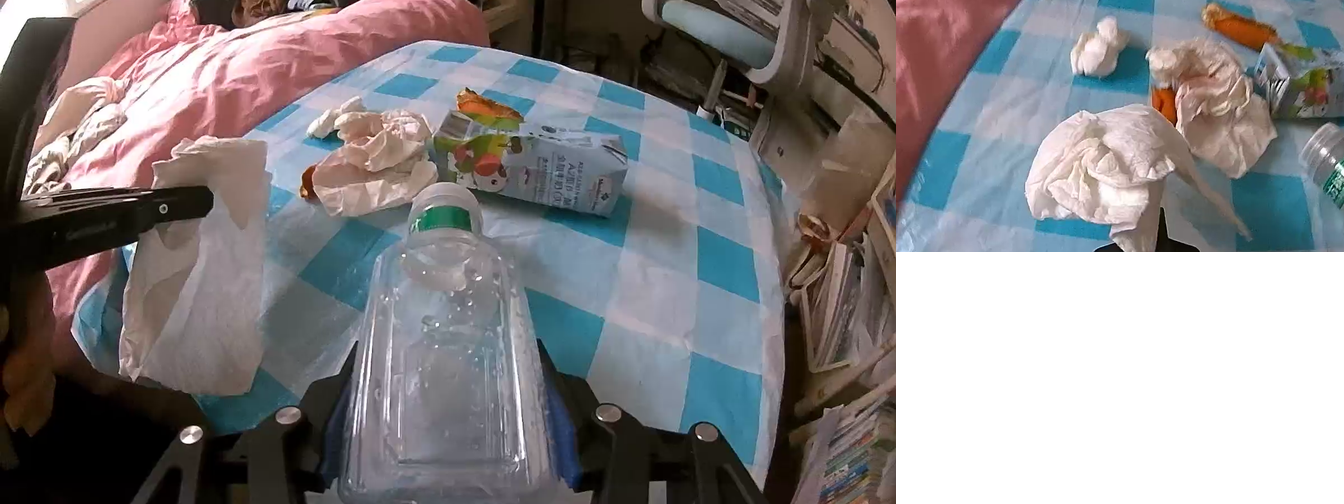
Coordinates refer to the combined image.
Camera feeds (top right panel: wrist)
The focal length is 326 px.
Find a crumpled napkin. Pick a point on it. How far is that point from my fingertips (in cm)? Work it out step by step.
Where the fingertips would meet: pixel (1139, 222), depth ≈ 13.1 cm
Crumpled napkin: pixel (1221, 109), depth ≈ 20.7 cm
Ahead = object depth − fingertip depth = 20.7 − 13.1 = 7.6 cm
Right of the fingertips ≈ 5.4 cm
Down from the fingertips ≈ -5.3 cm
Straight-line distance = √(ahead² + right² + down²) = √(7.6² + 5.4² + (-5.3)²) = 10.7 cm
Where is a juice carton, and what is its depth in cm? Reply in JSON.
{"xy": [1315, 84], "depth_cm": 21.3}
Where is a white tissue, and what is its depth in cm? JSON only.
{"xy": [1100, 168], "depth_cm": 9.8}
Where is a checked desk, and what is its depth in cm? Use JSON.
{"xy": [982, 174], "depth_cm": 17.6}
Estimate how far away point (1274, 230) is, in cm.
17.9
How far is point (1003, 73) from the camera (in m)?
0.225
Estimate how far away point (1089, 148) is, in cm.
10.3
